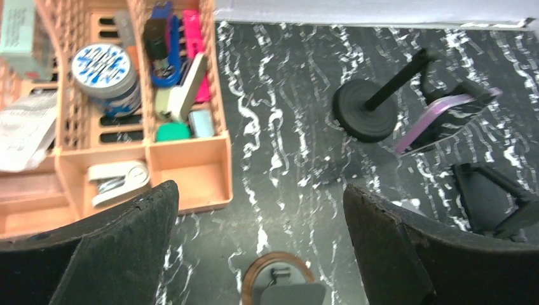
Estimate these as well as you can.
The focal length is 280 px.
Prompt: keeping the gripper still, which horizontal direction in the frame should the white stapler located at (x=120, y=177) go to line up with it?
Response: right

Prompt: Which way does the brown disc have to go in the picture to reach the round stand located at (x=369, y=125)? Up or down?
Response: up

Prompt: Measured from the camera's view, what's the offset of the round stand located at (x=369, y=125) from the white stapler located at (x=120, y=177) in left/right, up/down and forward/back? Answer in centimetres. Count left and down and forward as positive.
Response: [-32.3, -7.1, 13.3]

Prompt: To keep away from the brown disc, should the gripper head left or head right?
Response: left

